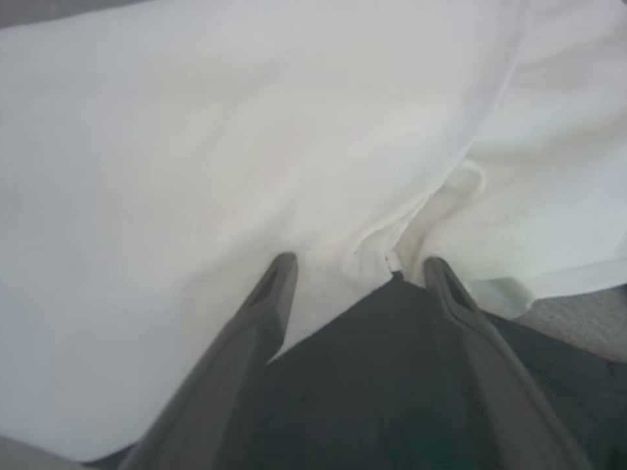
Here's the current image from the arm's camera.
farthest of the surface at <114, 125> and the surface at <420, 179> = The surface at <114, 125>.
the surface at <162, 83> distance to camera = 13.6 centimetres.
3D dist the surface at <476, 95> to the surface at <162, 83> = 12.2 centimetres.
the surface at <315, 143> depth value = 11.7 centimetres.
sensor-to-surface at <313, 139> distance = 11.8 centimetres.
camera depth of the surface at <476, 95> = 10.9 centimetres.
